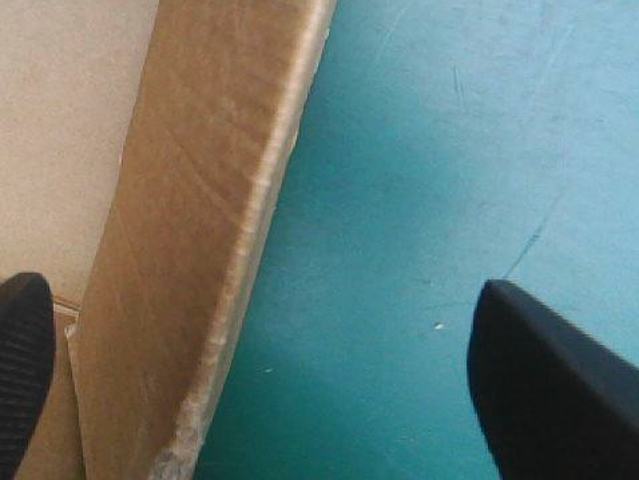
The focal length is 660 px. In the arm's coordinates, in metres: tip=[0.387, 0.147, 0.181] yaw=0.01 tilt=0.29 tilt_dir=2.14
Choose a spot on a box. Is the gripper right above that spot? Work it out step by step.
Box: at (64, 36)
Spot straight below the gripper: (305, 211)
Offset right in the image ≈ -0.080 m
Offset up in the image ≈ 0.057 m
Image right, in the arm's axes = (cos(yaw), sin(yaw)) = (cos(0.01), sin(0.01)) = (1.000, 0.010)
Image up, in the arm's axes = (-sin(yaw), cos(yaw)) = (-0.010, 1.000)
Move = offset right × image right + offset up × image up = -0.080 × (1.000, 0.010) + 0.057 × (-0.010, 1.000) = (-0.081, 0.056) m
New position = tip + move = (0.387, 0.147) + (-0.081, 0.056) = (0.306, 0.203) m
Length of the move = √((-0.081)² + 0.056²) = 0.098 m
Lined up (within 0.02 m)? 0.098 ≥ 0.02, so no
